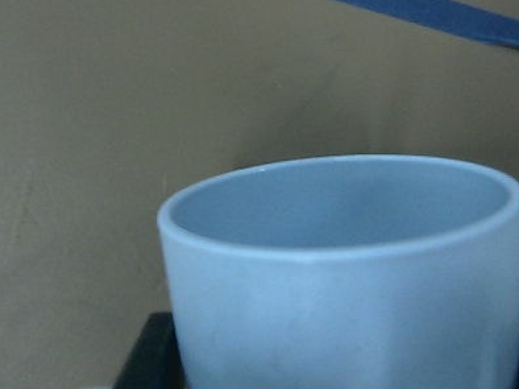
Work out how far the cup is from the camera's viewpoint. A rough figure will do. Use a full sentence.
Relative to the camera, the cup sits at a depth of 4 in.

